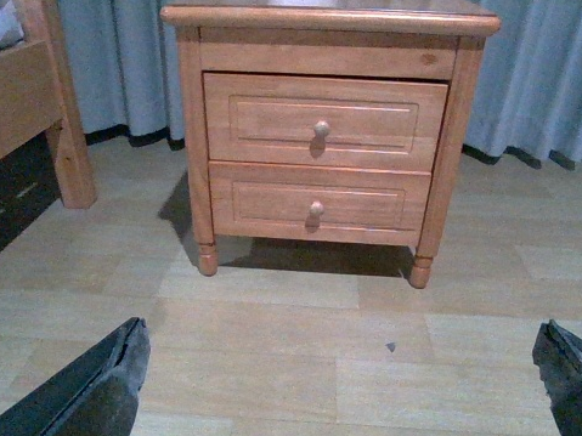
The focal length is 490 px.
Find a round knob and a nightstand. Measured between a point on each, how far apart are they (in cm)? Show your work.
Round knob: at (322, 130), depth ≈ 76.7 cm
Nightstand: at (327, 103), depth ≈ 74.7 cm
Offset in the image plane ≈ 3.8 cm
Depth offset = 76.7 - 74.7 = 2.0 cm
Straight-line distance = sqrt(offset in the image plane^2 + depth offset^2) = sqrt(3.8^2 + 2.0^2) = 4.3 cm
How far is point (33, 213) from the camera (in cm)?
112.5
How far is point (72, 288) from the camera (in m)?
0.90
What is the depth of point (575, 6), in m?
1.18
